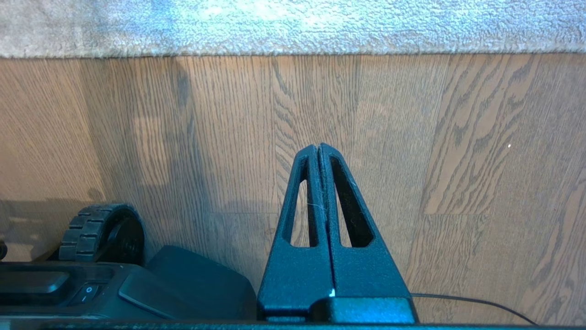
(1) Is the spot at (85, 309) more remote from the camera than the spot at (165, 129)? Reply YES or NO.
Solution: NO
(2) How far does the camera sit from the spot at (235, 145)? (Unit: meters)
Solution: ~0.476 m
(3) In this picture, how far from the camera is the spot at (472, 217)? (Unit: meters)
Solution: ~0.517 m
